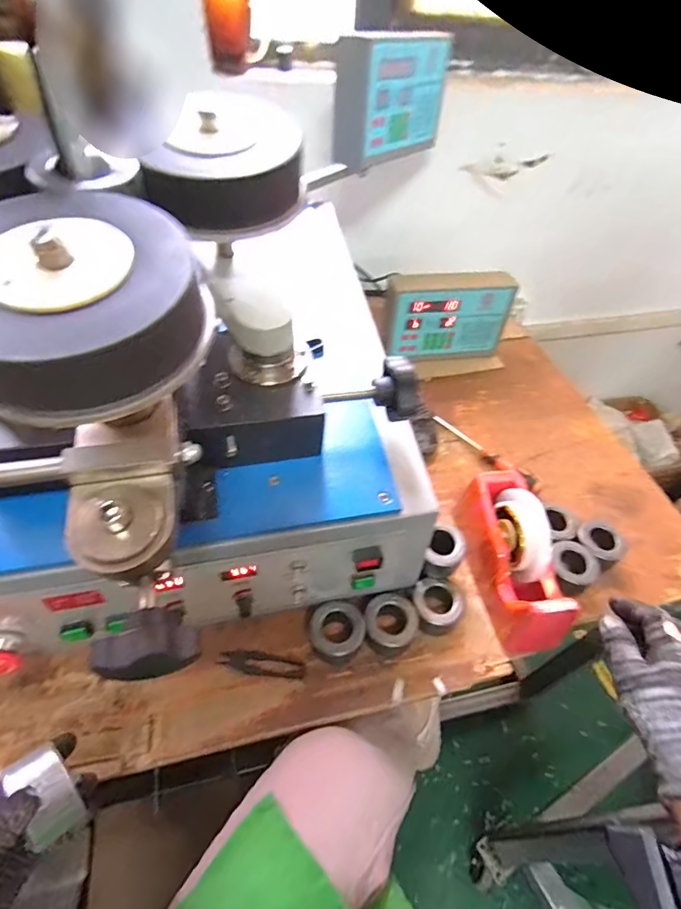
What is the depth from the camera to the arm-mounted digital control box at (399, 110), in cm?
70.0
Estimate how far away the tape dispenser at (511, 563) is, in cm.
54.3
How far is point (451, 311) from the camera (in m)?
0.803
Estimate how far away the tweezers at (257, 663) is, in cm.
50.1
